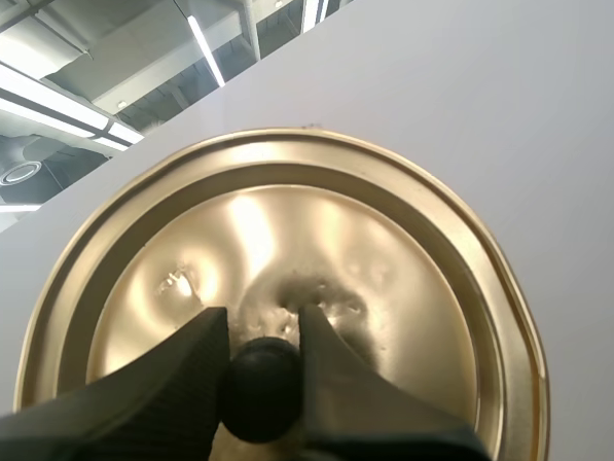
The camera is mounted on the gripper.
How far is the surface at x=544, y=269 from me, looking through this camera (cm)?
30.1 centimeters
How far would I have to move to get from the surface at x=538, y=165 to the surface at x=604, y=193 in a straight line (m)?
0.053 meters
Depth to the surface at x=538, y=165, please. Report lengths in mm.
323 millimeters
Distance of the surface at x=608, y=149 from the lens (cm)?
32.1 centimeters
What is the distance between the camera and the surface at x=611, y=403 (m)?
0.272 meters
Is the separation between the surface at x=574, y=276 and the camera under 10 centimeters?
No
